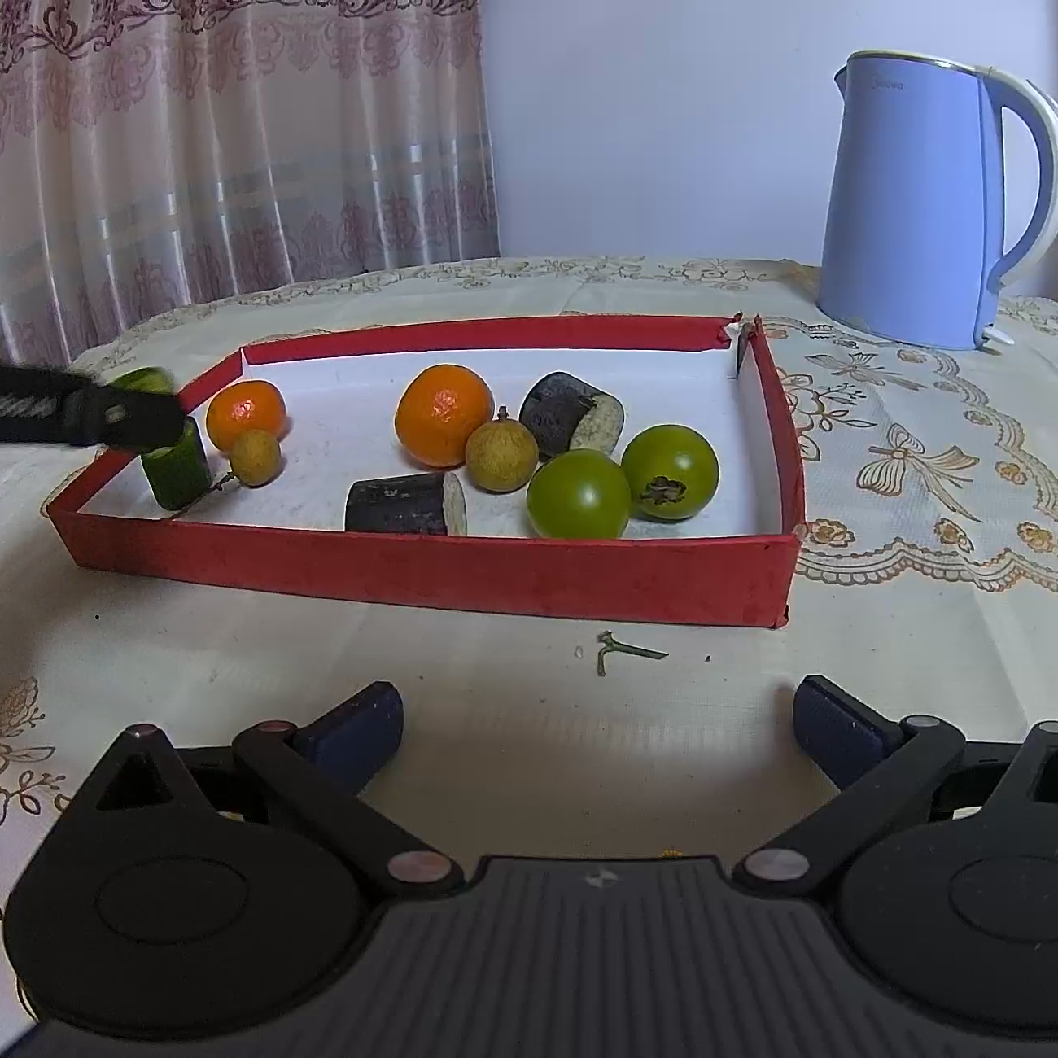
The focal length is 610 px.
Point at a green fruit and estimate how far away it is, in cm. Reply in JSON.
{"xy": [579, 497], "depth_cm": 19.0}
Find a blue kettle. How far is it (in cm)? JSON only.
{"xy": [914, 262], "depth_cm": 36.7}
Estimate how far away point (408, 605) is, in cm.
19.1
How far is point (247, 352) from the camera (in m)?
0.335
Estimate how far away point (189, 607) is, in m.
0.191
